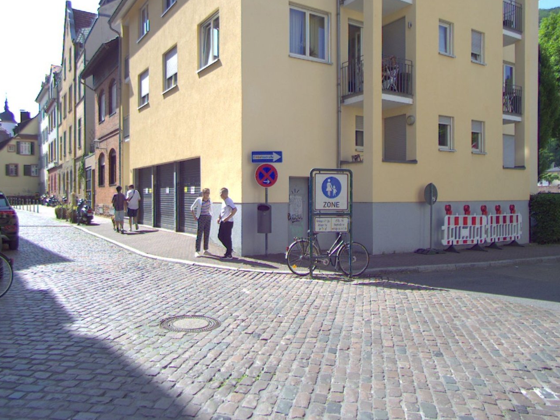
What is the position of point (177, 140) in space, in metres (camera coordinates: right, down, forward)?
(-3.43, -2.24, 14.17)

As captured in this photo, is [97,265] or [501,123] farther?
[501,123]

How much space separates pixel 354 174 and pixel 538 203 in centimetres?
791

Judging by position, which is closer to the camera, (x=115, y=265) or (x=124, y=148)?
(x=115, y=265)

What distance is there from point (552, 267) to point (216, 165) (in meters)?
8.49

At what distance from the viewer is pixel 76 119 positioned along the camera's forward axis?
105ft

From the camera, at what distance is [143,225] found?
16954mm

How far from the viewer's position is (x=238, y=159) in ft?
35.5

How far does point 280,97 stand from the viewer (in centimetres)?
1145

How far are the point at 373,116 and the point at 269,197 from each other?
11.4ft

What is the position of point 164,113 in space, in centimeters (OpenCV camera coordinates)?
(-417, -334, 1518)

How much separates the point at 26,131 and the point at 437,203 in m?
58.8

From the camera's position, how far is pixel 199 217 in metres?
10.7

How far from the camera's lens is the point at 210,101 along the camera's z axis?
1210 centimetres

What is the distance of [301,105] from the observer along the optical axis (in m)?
11.9

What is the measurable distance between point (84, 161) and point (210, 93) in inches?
814

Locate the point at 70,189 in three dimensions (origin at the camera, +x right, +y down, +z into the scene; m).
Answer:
(-16.32, -1.55, 32.44)

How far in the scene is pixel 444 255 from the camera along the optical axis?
11.2 m

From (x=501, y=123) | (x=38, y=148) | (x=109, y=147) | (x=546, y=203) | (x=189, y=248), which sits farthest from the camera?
(x=38, y=148)

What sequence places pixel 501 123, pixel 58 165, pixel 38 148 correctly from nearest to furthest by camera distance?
pixel 501 123 < pixel 58 165 < pixel 38 148

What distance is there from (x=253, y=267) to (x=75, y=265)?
11.9 ft

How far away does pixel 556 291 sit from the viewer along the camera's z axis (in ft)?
25.0
